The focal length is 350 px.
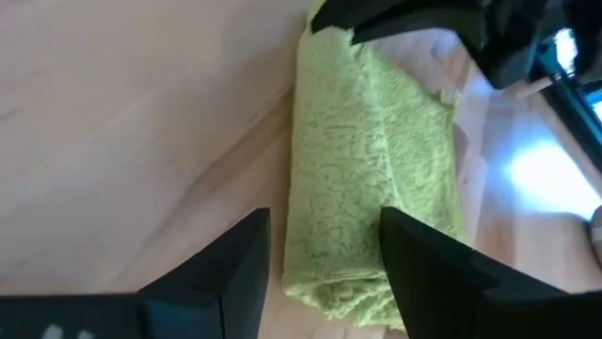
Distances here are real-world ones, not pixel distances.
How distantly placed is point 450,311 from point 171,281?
0.053 meters

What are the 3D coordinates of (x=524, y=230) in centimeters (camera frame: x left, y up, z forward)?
(-16.5, -4.5, 25.6)

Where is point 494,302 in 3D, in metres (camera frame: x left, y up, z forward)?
(-0.030, -0.021, 0.055)

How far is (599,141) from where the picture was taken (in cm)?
44.1

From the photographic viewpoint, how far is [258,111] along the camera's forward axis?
0.478 feet

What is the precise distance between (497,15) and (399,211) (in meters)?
0.108

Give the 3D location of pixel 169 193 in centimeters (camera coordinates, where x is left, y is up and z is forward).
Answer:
(4.3, -0.8, 11.2)

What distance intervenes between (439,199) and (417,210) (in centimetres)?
2.1

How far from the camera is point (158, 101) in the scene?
0.120 metres

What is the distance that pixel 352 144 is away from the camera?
12.5 centimetres

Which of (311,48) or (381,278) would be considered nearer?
(381,278)

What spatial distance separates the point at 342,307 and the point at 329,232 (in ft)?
0.083

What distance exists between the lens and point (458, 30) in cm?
16.0

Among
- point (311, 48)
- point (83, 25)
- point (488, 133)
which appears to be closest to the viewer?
point (83, 25)

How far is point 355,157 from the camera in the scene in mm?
123

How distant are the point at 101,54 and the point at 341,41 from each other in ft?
0.312

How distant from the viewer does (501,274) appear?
65 millimetres

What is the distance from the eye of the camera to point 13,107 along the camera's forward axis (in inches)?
3.69

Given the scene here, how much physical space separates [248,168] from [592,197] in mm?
430

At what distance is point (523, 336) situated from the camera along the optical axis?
49mm

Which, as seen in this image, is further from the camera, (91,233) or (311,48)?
(311,48)

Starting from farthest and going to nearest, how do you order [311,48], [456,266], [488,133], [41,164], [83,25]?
[488,133] > [311,48] > [83,25] > [41,164] > [456,266]

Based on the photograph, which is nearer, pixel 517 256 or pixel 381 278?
pixel 381 278
